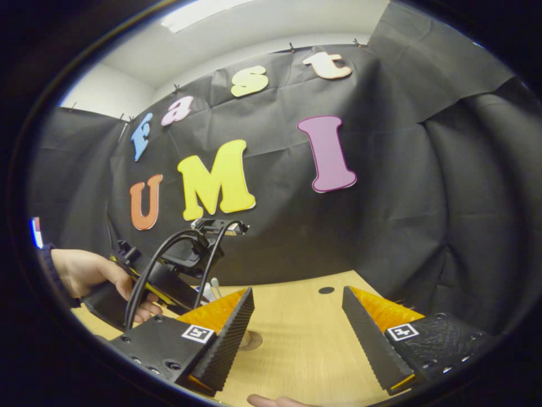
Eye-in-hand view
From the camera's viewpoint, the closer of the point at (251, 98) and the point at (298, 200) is the point at (298, 200).
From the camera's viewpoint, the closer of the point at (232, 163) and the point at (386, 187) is the point at (386, 187).
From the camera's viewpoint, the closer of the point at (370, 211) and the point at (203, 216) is the point at (370, 211).
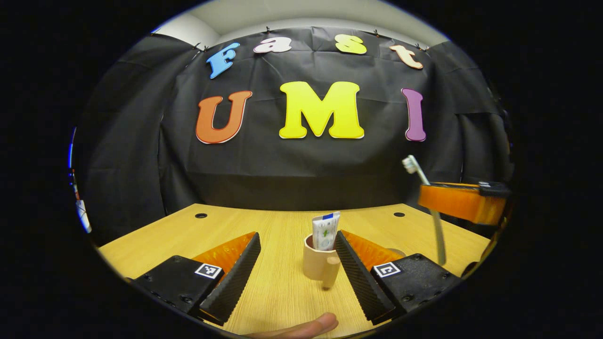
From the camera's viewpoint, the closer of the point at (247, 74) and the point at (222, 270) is the point at (222, 270).
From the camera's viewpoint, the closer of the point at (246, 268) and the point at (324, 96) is the point at (246, 268).
